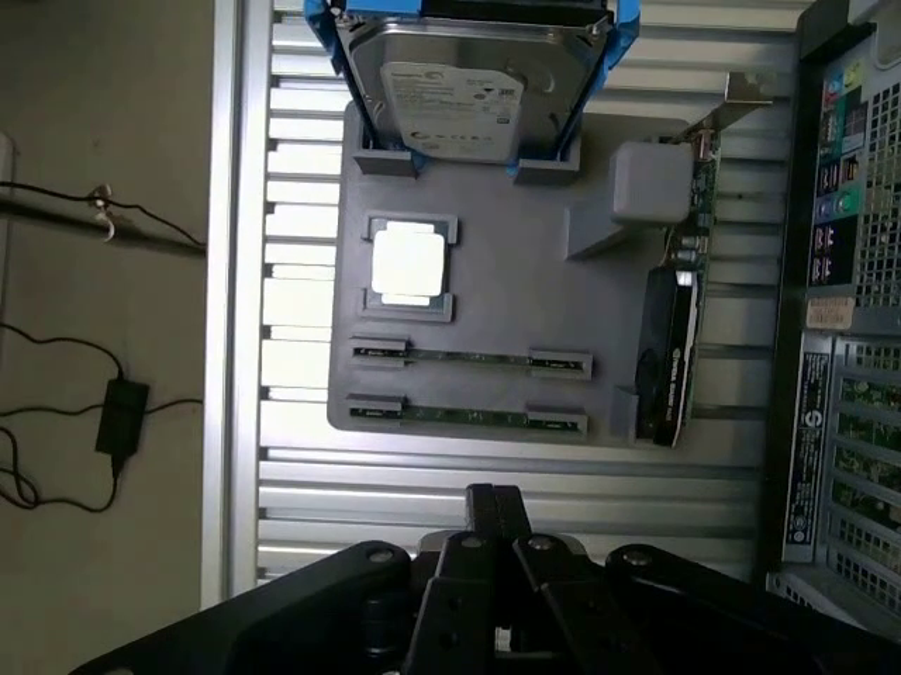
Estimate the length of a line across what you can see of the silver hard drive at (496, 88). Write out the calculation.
True size ≈ 10.2 cm
Opposite edges: (357, 87), (591, 90)
Size in pixels = √((591 - 357)² + (90 - 87)²) = 234 px
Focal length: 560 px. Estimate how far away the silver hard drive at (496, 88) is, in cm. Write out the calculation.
Depth = focal length · true size / size in pixels = 560 · 10.2 / 234 = 24.4 cm
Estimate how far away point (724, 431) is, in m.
0.356
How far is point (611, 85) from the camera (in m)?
0.347
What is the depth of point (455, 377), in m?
0.348
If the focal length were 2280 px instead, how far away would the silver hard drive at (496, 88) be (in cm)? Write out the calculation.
Depth = focal length · true size / size in pixels = 2280 · 10.2 / 234 = 99.4 cm
